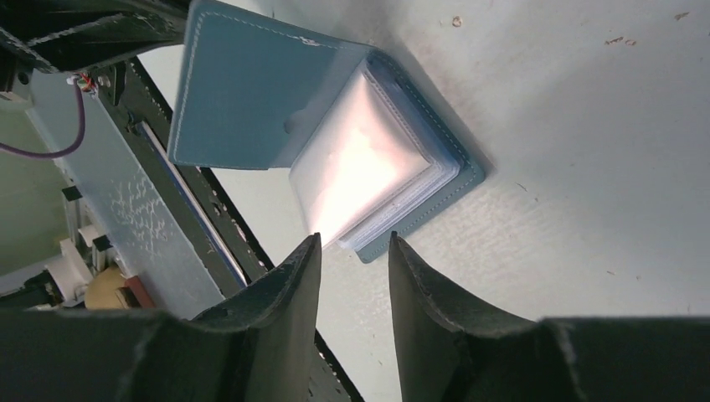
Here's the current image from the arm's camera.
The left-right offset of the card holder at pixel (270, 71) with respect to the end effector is 3.6 cm left.
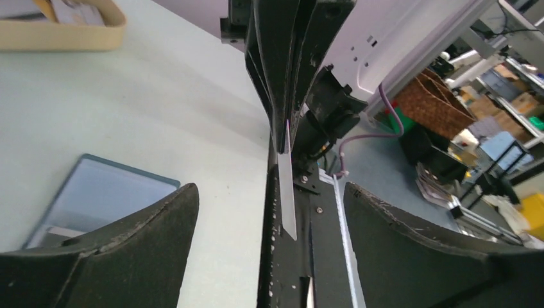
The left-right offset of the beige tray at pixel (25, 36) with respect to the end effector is 27.9 cm left.
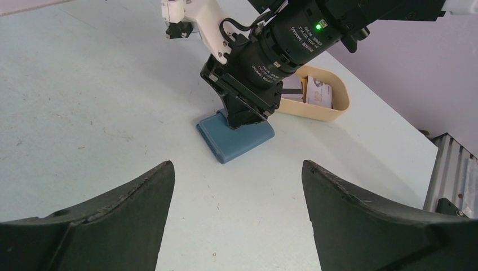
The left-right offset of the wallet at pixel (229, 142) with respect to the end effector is 1.3 cm left.
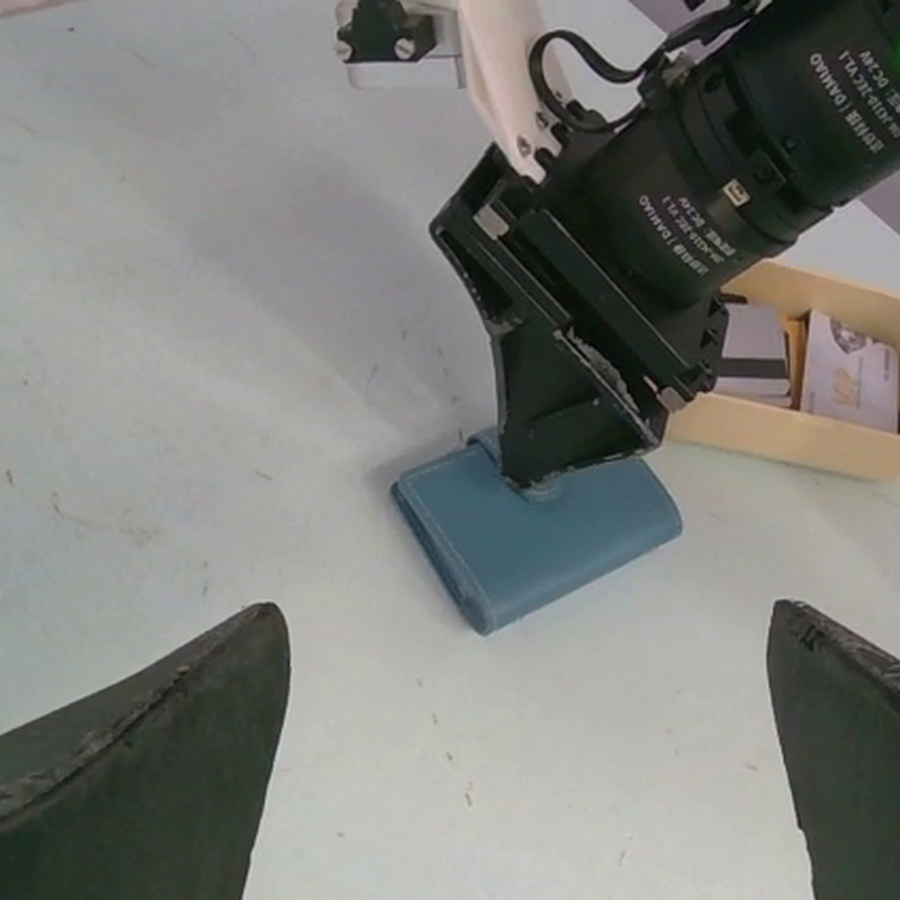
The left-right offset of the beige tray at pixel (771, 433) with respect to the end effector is 11.3 cm right.
